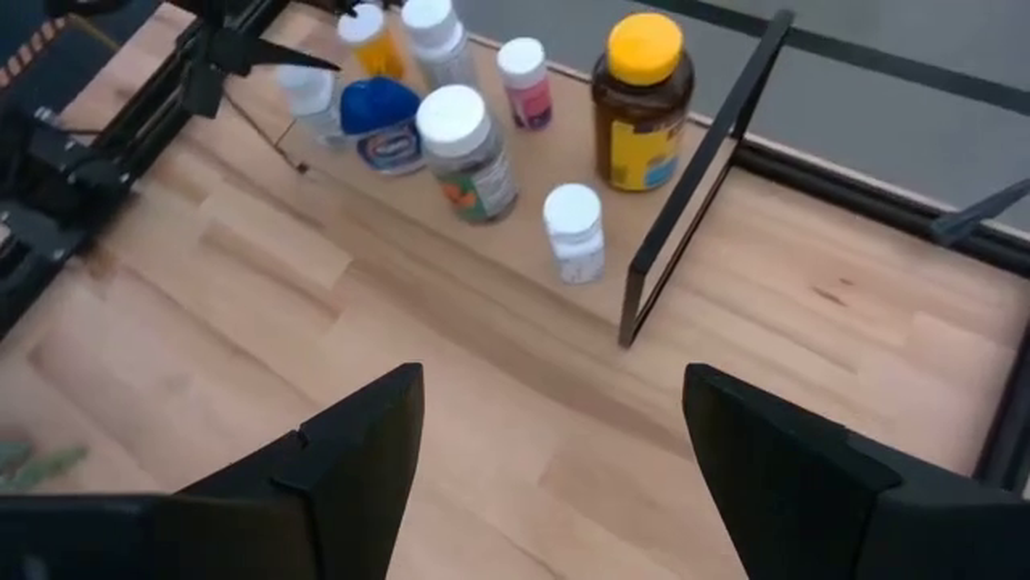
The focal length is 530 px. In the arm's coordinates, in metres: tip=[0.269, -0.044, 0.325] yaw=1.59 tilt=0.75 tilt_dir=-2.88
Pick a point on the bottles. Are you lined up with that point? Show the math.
Bottles: at (454, 145)
Where the gripper would land if it went straight down: (614, 462)
Offset right in the picture ≈ -0.091 m
Offset up in the picture ≈ 0.203 m
Picture right, in the arm's axes = (cos(yaw), sin(yaw)) = (cos(1.59), sin(1.59)) = (-0.019, 1.000)
Picture up, in the arm's axes = (-sin(yaw), cos(yaw)) = (-1.000, -0.019)
Move = offset right * picture right + offset up * picture up = -0.091 * (-0.019, 1.000) + 0.203 * (-1.000, -0.019) = (-0.201, -0.095) m
Target = tip + move = (0.269, -0.044) + (-0.201, -0.095) = (0.068, -0.139) m
Distance to move = sqrt((-0.201)^2 + (-0.095)^2) = 0.222 m
Lined up (within 0.02 m)? 0.222 >= 0.02, so no
